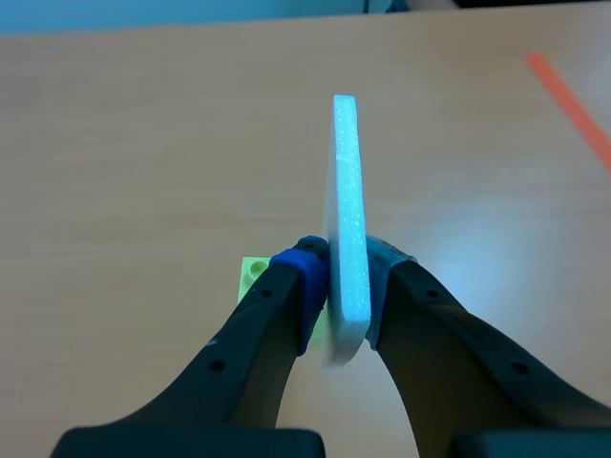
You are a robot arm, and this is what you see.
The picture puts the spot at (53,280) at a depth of 23.9 centimetres.
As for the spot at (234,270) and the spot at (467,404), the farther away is the spot at (234,270).
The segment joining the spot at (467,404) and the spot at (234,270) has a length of 18.6 centimetres.
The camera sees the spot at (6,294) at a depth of 23.5 centimetres.
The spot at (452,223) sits 25.2 centimetres from the camera.
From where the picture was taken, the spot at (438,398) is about 7.9 centimetres away.
